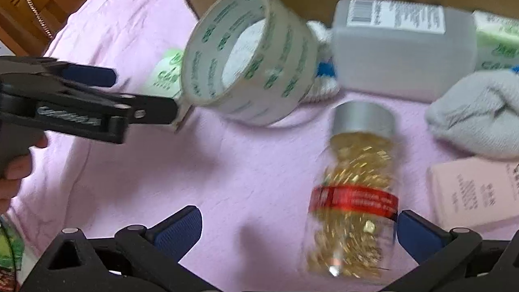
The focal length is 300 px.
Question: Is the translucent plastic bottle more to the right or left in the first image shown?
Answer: Right

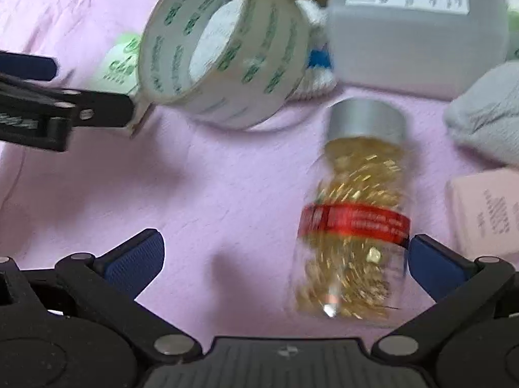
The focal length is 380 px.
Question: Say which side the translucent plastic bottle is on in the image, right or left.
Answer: Right

